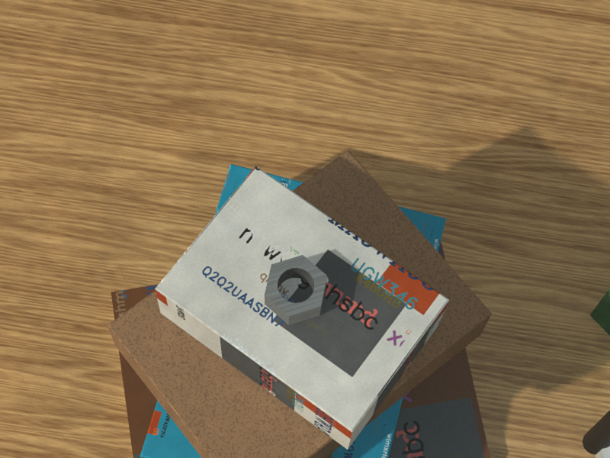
- required jaw opening for the box at 315,352: 11.3 cm
- the nut width, estimated: 2.6 cm
- Euclidean the nut at 295,271–the box at 315,352: 3.7 cm
